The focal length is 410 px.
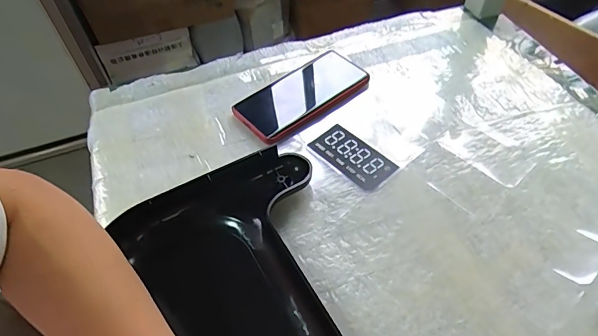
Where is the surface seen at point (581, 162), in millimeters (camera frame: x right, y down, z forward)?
(296, -6, 432)

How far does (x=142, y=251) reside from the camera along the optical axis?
1.210 ft

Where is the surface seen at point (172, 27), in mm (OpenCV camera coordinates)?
(-479, -533, 1566)

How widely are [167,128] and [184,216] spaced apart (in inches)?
5.91

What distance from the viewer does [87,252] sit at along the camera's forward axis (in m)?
0.27

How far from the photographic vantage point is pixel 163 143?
481mm

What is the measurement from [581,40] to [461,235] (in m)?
1.00

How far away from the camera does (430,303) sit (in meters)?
0.34

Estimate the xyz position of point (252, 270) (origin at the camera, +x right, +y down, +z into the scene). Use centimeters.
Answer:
(-4.4, 9.7, 39.4)

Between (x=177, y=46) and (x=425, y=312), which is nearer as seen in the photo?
(x=425, y=312)

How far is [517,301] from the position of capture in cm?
34.5

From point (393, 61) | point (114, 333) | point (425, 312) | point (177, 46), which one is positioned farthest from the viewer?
point (177, 46)

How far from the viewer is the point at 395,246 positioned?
38.0 centimetres

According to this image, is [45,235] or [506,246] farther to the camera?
[506,246]

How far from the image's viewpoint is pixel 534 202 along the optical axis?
40.4 cm

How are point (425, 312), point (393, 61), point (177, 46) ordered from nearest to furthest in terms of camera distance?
1. point (425, 312)
2. point (393, 61)
3. point (177, 46)

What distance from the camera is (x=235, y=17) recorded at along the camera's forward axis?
1.71 m

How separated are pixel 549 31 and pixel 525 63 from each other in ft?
2.40

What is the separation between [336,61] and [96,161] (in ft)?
1.03

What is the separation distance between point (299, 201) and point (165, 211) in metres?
0.13

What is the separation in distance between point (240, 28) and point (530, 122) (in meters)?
1.52

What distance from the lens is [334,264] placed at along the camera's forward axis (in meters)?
0.37

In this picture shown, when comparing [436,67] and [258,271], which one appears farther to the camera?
[436,67]
